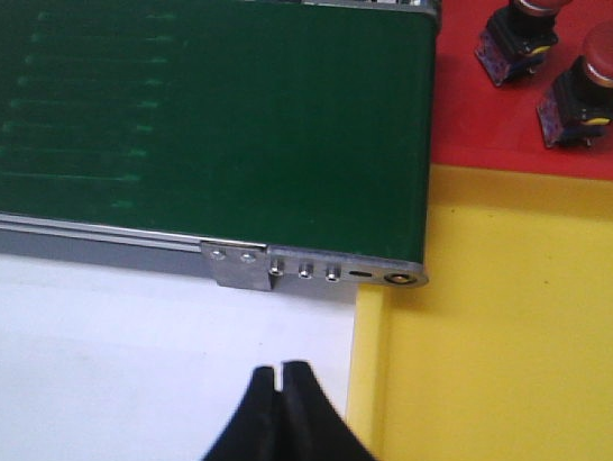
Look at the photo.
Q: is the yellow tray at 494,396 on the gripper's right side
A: Yes
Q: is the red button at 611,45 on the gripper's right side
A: Yes
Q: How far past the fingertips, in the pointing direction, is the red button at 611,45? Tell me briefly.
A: About 21.6 cm, forward only.
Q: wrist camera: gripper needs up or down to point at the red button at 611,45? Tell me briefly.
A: Up, as the camera sees it.
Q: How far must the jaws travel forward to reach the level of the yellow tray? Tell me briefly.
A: Looks like 16.4 cm.
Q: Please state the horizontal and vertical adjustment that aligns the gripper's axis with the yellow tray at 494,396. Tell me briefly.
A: Move 11.6 cm to the right and 10.9 cm down.
